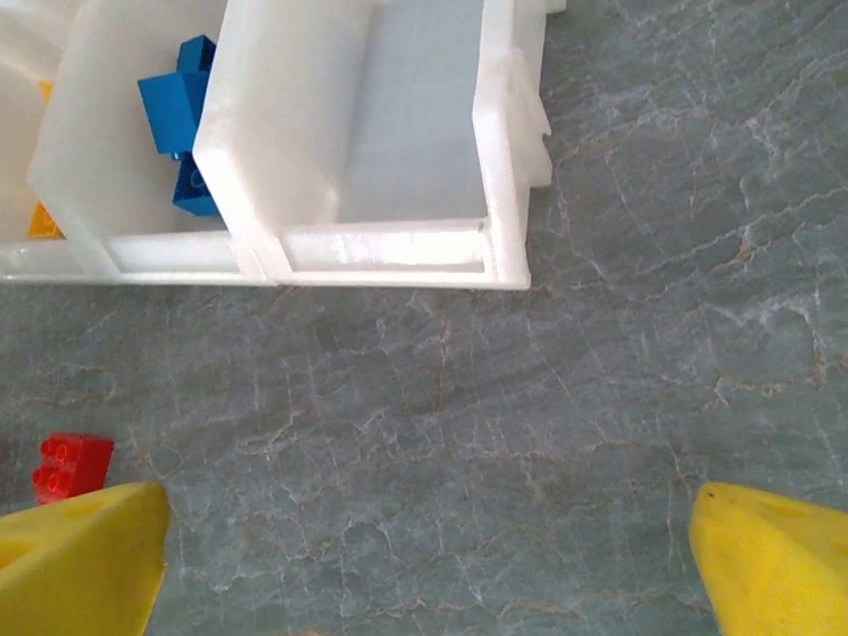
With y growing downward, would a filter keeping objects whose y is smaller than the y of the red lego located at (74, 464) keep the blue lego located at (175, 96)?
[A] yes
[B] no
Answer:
A
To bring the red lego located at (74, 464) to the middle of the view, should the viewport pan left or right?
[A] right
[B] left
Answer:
B
